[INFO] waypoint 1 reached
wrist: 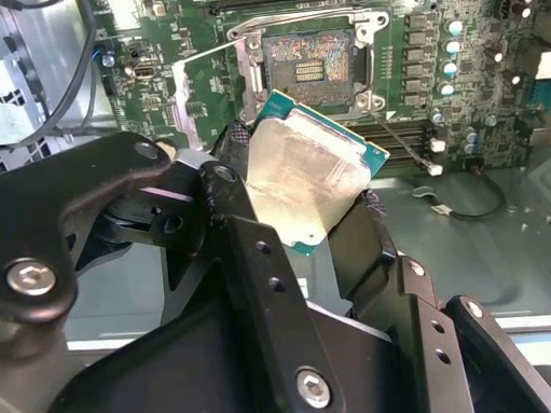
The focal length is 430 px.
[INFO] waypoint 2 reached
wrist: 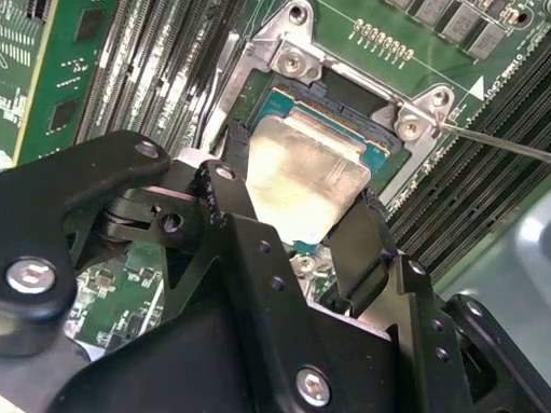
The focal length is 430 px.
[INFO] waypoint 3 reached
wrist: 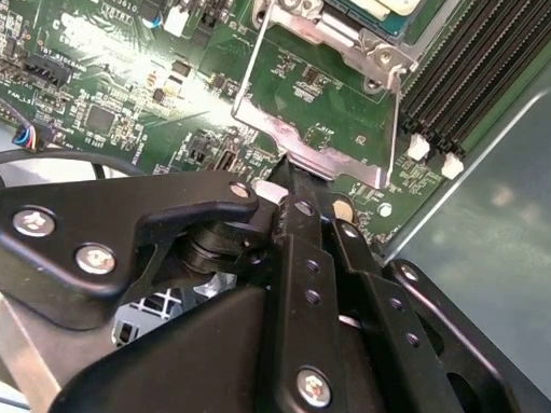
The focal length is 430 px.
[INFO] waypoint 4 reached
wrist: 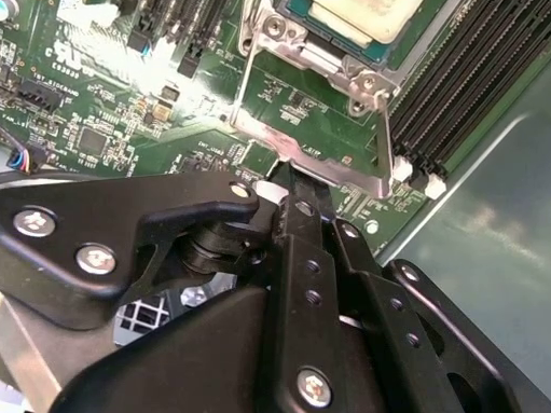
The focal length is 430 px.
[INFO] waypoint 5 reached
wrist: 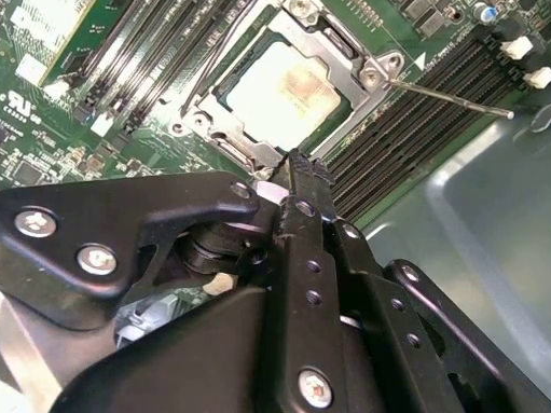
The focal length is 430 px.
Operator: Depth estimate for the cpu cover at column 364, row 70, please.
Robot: 0.197 m
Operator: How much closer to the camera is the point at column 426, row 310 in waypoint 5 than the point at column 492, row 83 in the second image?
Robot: 0.034 m
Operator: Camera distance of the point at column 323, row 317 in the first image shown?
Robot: 0.086 m
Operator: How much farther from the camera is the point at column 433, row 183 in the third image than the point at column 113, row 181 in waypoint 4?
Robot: 0.130 m
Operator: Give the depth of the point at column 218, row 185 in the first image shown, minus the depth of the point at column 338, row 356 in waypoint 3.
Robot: 0.034 m
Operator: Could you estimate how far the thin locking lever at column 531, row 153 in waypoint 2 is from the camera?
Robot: 0.154 m
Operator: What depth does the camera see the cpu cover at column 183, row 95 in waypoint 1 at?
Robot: 0.246 m
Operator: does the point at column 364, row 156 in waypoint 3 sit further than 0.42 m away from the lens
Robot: no
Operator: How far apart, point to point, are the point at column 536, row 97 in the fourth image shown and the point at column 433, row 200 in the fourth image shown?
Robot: 0.066 m
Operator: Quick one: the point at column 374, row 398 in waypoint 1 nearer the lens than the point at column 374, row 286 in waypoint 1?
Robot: yes
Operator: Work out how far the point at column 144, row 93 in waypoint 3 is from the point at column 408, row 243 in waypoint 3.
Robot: 0.152 m
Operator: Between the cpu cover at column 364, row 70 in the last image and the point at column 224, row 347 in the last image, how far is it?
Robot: 0.160 m
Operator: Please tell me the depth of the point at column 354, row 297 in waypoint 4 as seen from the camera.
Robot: 0.100 m
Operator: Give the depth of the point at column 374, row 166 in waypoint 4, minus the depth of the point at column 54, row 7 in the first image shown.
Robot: -0.064 m
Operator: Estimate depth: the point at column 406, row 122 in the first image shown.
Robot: 0.308 m
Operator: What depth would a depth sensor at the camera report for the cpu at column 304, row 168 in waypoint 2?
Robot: 0.142 m
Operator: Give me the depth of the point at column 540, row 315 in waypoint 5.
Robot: 0.154 m
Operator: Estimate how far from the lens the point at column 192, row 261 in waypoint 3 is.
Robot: 0.113 m
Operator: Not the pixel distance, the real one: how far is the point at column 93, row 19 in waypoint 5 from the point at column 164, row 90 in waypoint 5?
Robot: 0.047 m
